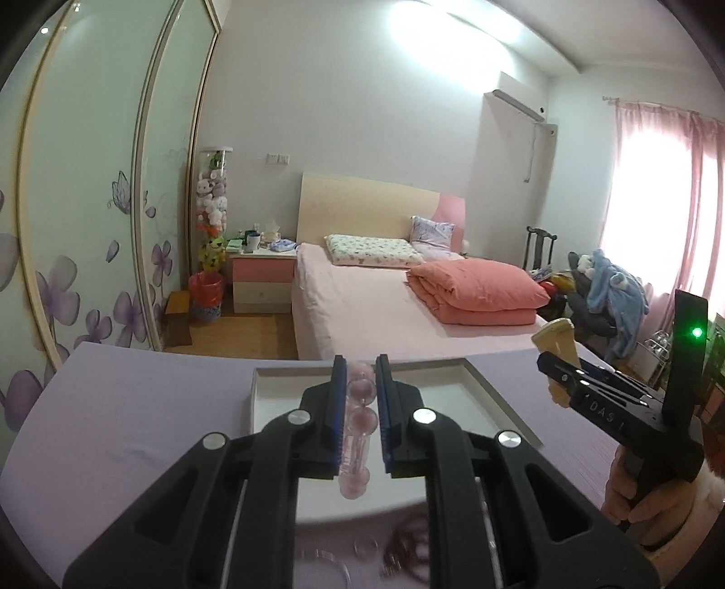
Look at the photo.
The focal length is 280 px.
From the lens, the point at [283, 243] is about 198 cm away.
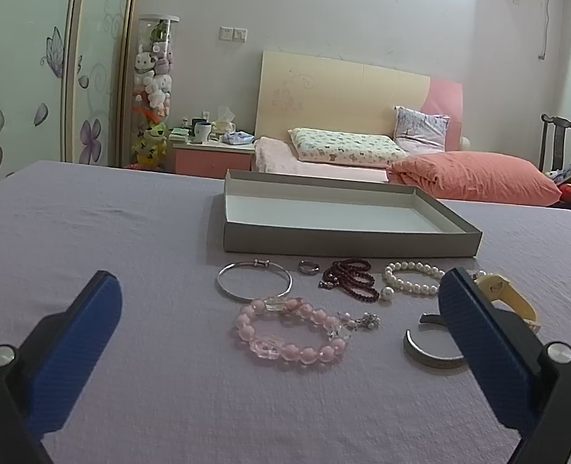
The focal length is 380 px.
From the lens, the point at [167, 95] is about 211 cm away.
